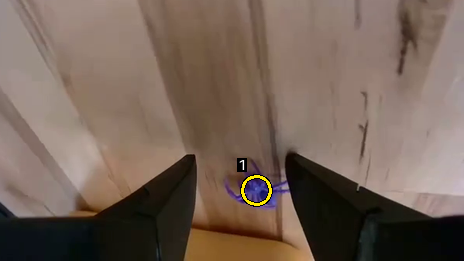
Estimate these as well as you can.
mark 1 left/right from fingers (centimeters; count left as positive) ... -0.6
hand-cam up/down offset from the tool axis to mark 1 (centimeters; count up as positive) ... -1.9
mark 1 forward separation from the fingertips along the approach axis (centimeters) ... 0.7
